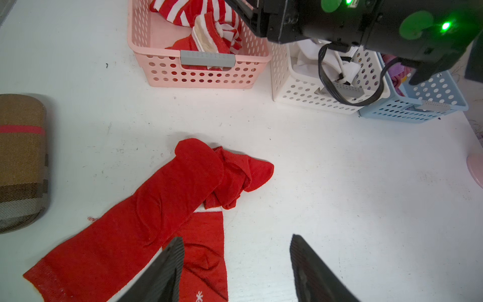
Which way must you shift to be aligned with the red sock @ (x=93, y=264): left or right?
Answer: Left, as far as I can tell.
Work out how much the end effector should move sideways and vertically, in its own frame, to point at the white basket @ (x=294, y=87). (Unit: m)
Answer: Move the gripper 0.101 m to the right and 0.043 m up.
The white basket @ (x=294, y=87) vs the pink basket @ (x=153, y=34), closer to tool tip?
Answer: Closer one's the white basket.
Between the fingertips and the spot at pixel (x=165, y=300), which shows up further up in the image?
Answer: In the image, the fingertips appear further up.
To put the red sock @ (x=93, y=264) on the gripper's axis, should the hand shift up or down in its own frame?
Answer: To aim directly at the red sock @ (x=93, y=264), the end effector must shift, in its own frame, down.
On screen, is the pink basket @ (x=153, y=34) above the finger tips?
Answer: Yes.
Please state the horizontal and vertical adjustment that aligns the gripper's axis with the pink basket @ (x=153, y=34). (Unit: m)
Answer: To center the pink basket @ (x=153, y=34) on the tool axis, the gripper moves 0.168 m to the left and 0.126 m up.
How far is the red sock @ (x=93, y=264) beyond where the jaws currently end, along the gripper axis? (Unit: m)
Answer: I'd say 0.058 m.
